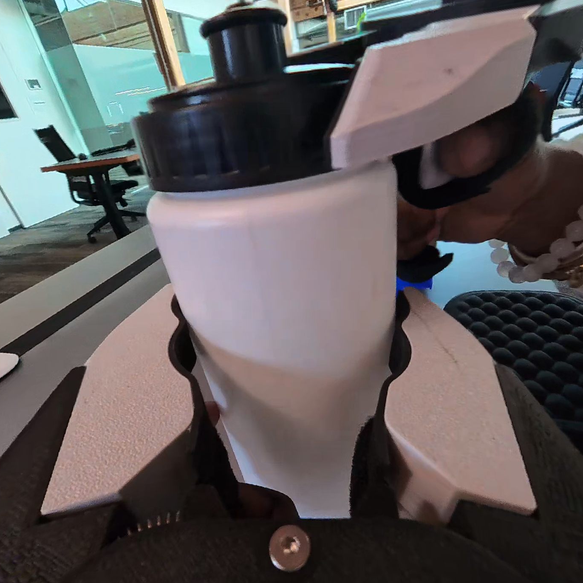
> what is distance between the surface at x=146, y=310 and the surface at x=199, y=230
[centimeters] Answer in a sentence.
The 3D distance between the surface at x=146, y=310 and the surface at x=199, y=230 comes to 4.5 cm.
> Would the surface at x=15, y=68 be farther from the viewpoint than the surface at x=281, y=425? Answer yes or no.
yes
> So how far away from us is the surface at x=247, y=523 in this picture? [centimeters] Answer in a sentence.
The camera is separated from the surface at x=247, y=523 by 5.0 cm.
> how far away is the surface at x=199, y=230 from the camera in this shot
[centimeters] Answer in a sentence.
The photo places the surface at x=199, y=230 at a depth of 7.8 cm.
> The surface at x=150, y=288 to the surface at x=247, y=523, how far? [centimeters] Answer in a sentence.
A straight line from the surface at x=150, y=288 to the surface at x=247, y=523 would be 50.2 cm long.
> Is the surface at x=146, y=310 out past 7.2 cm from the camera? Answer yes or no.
yes
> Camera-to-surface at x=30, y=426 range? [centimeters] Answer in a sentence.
Looking through the camera, the surface at x=30, y=426 is about 7.1 cm away.
